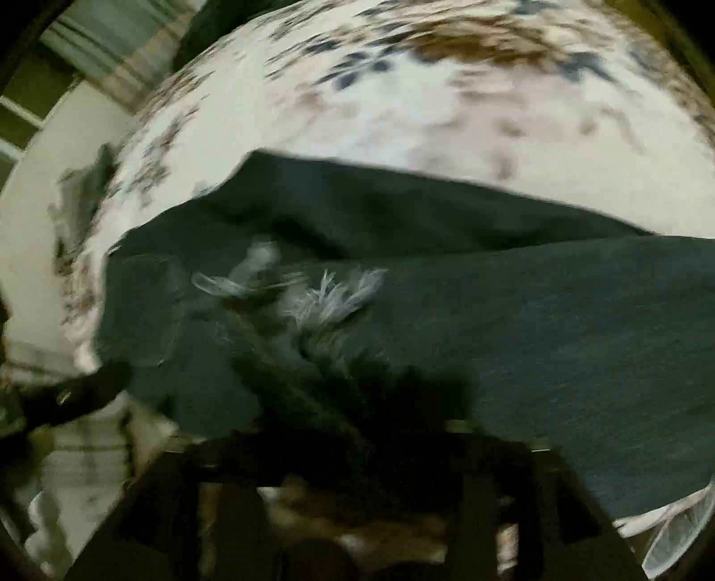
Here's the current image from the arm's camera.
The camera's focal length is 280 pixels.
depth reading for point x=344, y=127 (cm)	20.5
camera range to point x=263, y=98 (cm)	27.1
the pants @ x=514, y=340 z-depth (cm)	12.8
